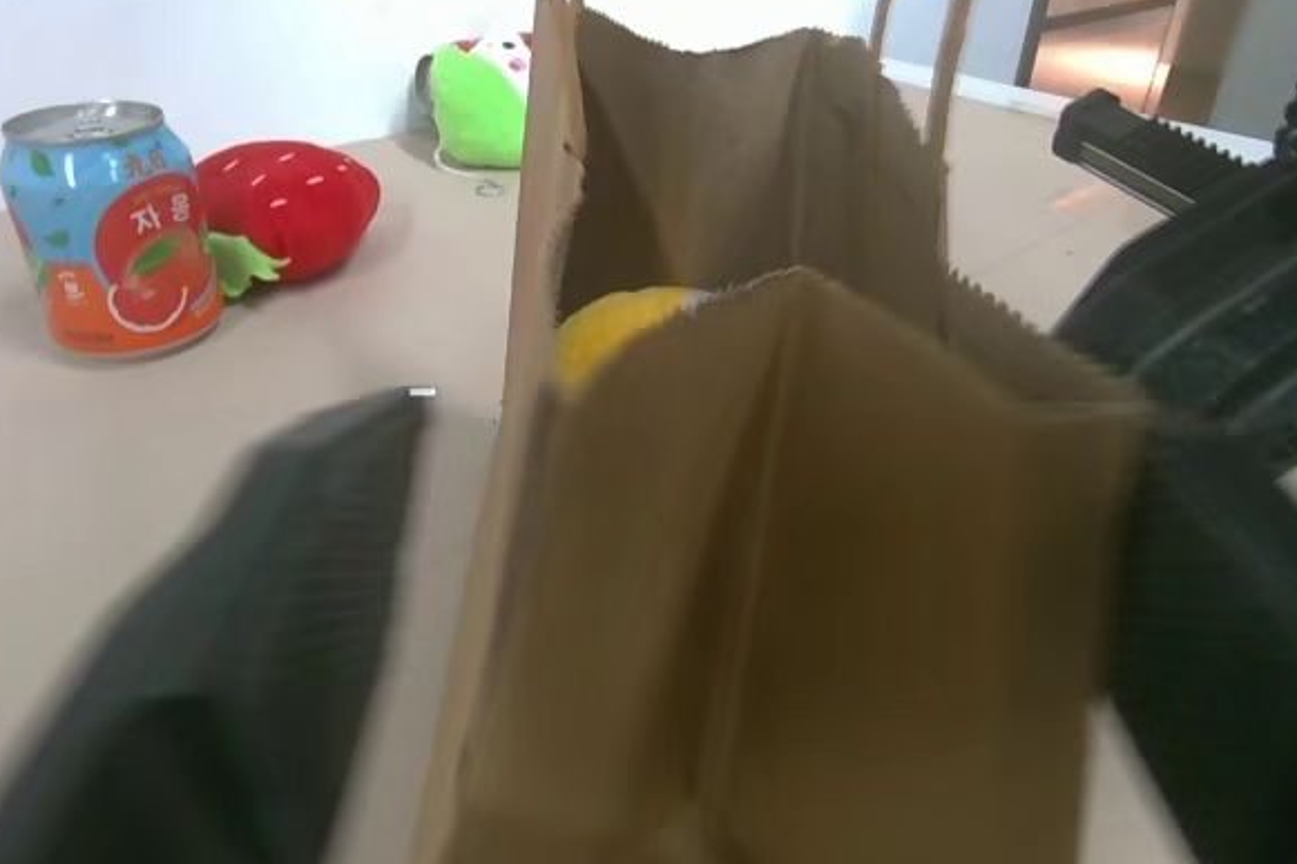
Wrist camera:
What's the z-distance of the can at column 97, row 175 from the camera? Around 12.5 in
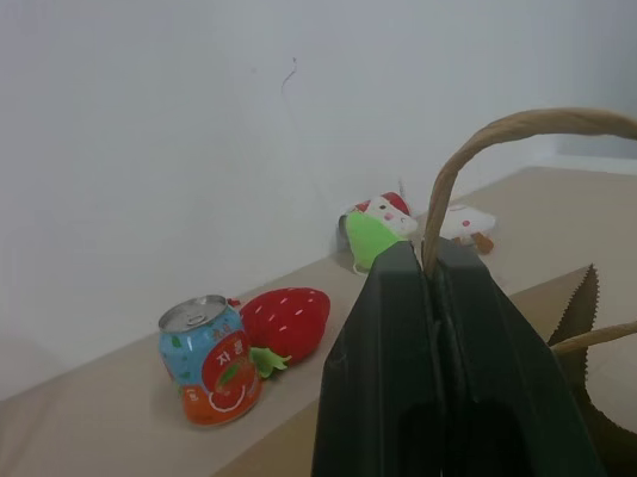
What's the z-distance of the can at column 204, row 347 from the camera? Around 13.9 in
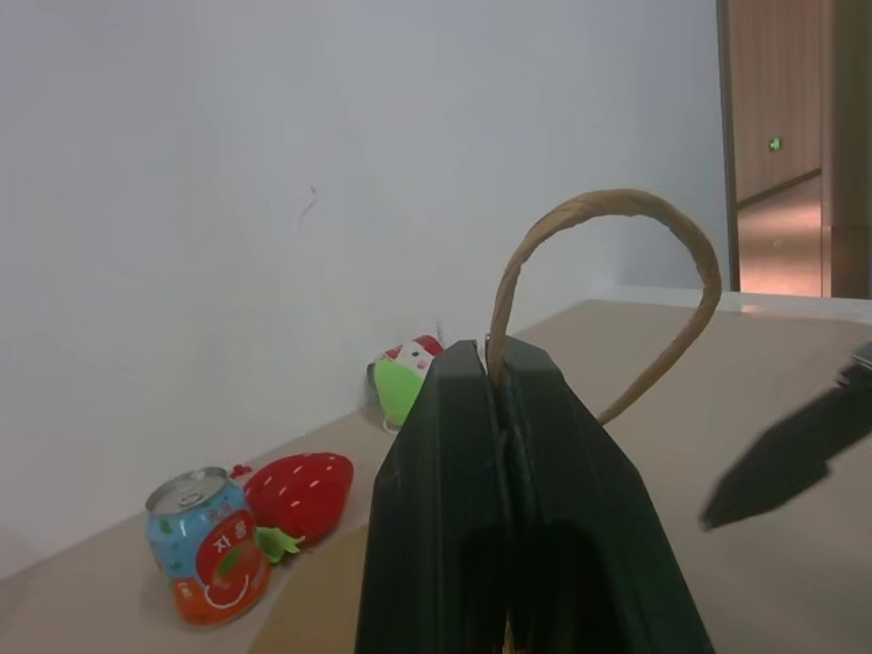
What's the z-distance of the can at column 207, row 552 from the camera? Around 13.5 in
